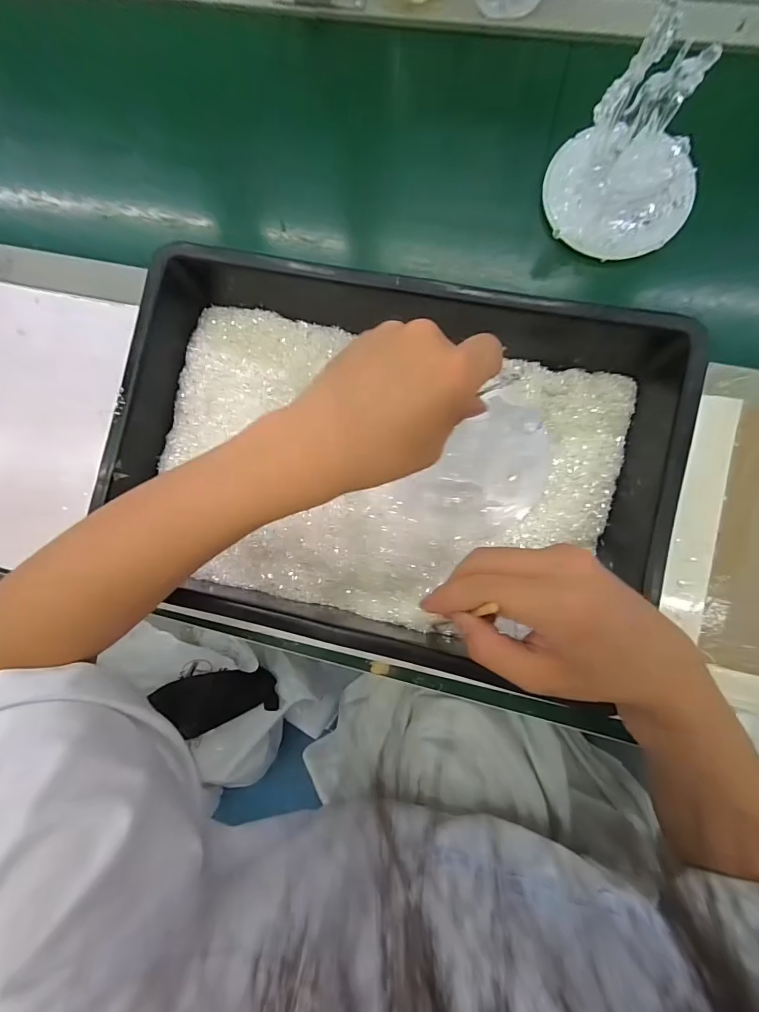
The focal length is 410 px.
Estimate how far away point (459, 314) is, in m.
0.287
